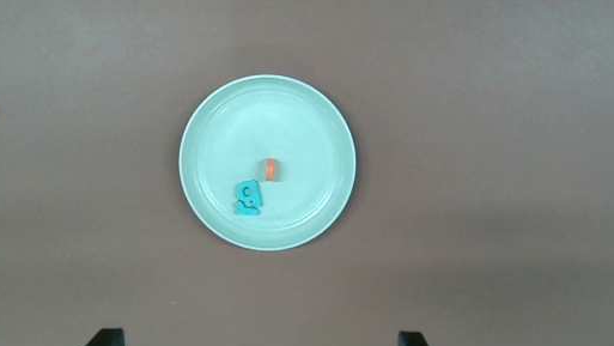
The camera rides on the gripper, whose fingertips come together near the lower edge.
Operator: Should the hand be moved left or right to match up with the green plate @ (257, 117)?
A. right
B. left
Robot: B
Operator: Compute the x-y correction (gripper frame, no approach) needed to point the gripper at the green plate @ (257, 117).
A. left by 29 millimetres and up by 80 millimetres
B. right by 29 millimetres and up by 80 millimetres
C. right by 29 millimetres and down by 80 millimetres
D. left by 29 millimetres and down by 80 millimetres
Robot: A
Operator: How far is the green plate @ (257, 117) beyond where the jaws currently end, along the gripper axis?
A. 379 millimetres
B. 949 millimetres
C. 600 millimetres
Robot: A
